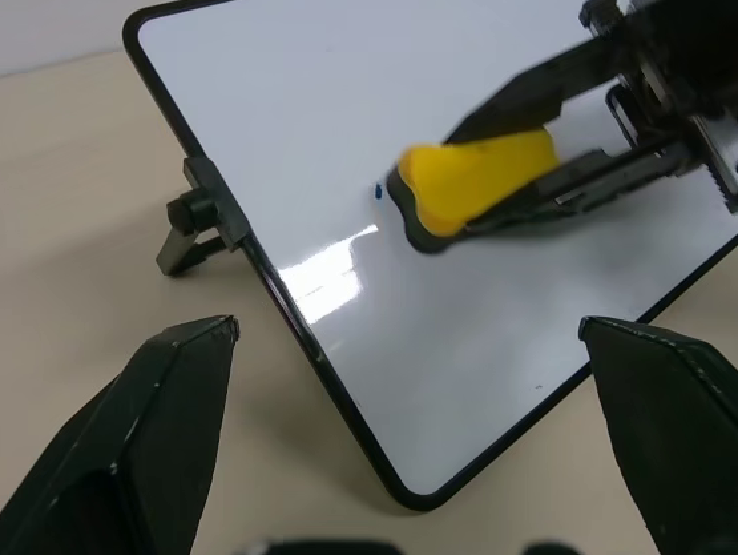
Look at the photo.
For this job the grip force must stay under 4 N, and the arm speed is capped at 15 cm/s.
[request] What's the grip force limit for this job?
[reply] 4 N
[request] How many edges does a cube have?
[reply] Twelve edges
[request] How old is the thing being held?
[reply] I can't tell its age from a photo.
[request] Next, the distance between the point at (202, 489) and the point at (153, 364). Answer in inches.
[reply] 0.9
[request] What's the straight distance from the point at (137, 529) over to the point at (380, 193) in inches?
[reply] 6.1
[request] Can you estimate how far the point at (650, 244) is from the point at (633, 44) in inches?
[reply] 4.0
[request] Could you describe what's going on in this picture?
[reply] A black robotic gripper is holding a yellow and black eraser against a shiny whiteboard with a black frame. The board rests over a beige surface, and there is a small blue mark just beside the eraser. Dark finger-like parts of another gripper show at the lower left and right.
